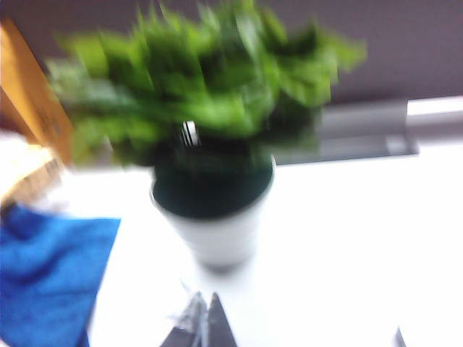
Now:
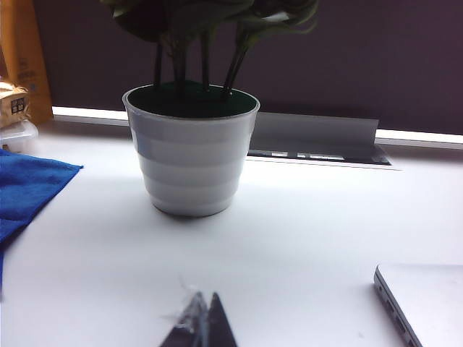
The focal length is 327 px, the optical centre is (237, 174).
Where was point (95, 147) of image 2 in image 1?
[127, 181]
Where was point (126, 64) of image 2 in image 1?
hidden
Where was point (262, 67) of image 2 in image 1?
hidden
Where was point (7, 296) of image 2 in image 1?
out of view
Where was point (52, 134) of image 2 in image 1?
[87, 169]
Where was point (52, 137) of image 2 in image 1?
[88, 174]
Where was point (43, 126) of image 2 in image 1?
[77, 160]
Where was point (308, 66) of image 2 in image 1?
hidden
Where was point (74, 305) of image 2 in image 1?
out of view
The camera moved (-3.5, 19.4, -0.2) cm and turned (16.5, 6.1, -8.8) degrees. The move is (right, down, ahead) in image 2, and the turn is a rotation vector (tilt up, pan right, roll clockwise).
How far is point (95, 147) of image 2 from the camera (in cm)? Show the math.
In image 1: (127, 181)
Lens distortion: small
Without the rotation = (127, 181) rotated by (-16.5, -6.1, 8.8) degrees = (73, 259)
Parallax in y = 259 − 147 = 112 px
Pixels from centre = 259 − 174 = 85 px
Depth = (focal length × move down − pixels from centre × move ahead) / parallax = (327 × 19.4 − 85 × (-0.2)) / 112 = (6343.8 − (-17)) / 112 = 6360.8 / 112 = 56.8 cm
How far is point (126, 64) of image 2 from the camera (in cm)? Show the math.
In image 1: hidden, so can't triangulate
Estimated depth ≈ 64.3 cm
